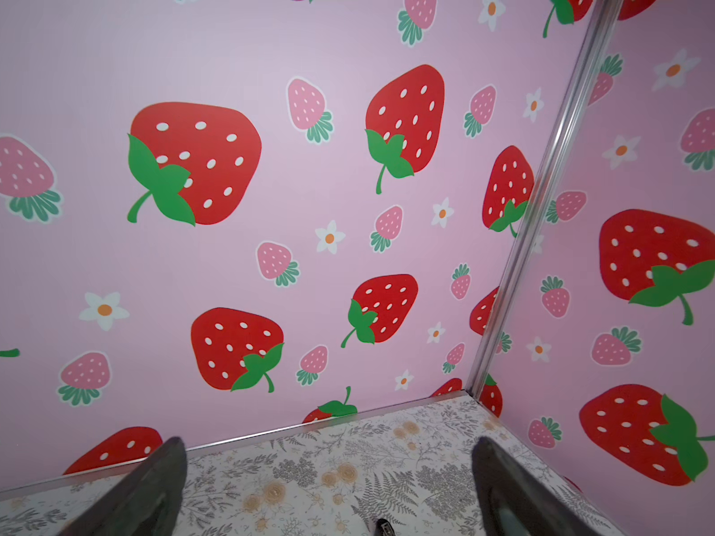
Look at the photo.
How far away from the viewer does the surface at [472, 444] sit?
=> 28.8 inches.
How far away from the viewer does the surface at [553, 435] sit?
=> 30.5 inches.
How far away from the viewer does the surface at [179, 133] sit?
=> 16.6 inches.
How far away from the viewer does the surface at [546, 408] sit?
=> 31.1 inches.
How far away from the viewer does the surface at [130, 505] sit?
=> 2.4 inches.
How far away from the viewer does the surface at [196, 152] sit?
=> 17.3 inches.
